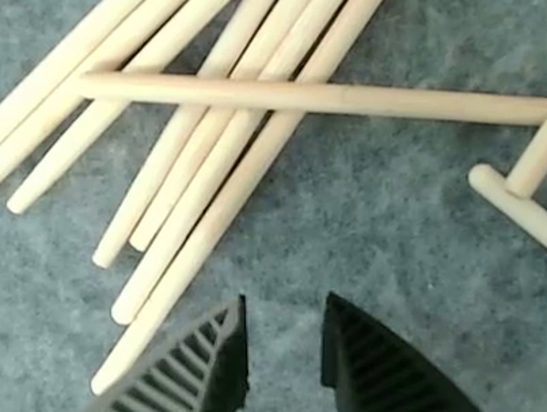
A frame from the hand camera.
How far off is the spot at pixel x=219, y=273 from whoever took this picture? 13.8cm
What distance is the spot at pixel x=418, y=127 from the camera at? 12.8cm
Is it more than 20cm from the camera to the spot at pixel x=462, y=193? no
Can you tell how far the spot at pixel x=34, y=140 is from the camera? 13.5cm
Camera-to-spot at pixel x=71, y=79 range? 13.2cm
So how far away from us is the spot at pixel x=19, y=14 in this picture? 13.9cm
